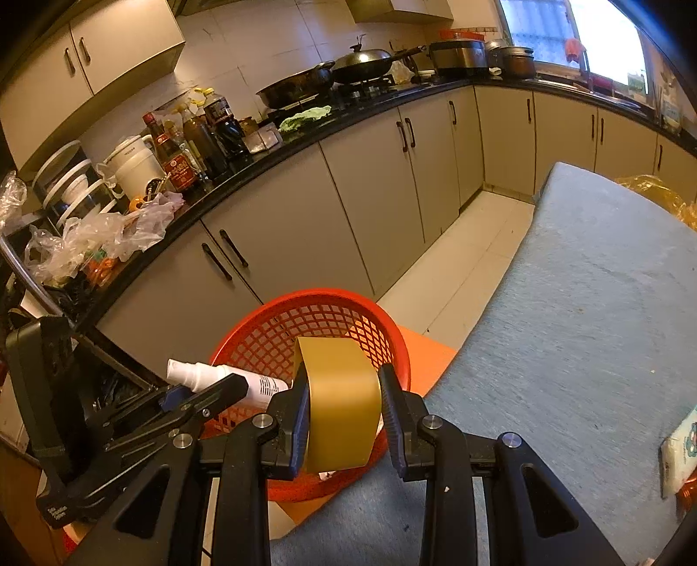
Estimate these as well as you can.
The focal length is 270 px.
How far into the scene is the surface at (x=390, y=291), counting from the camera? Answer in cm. 123.2 cm
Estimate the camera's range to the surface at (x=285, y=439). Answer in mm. 70 mm
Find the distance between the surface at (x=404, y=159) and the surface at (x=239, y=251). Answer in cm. 71.9 cm
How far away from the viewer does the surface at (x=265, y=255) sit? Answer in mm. 723 mm
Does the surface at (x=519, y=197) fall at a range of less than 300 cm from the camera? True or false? true
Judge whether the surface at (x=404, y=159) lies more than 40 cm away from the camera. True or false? true
